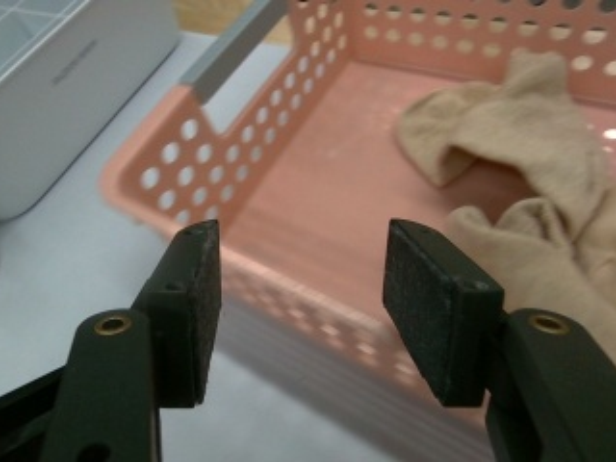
Q: From where this photo was taken, how far away is the spot at pixel 301,297?
A: 4.8 inches
Q: From where this photo was taken, how far away is the spot at pixel 503,126?
A: 8.4 inches
Q: From where this photo was taken, how far away is the spot at pixel 455,179?
A: 9.2 inches
Q: From where this photo was taken, how far away is the spot at pixel 6,289?
A: 9.5 inches
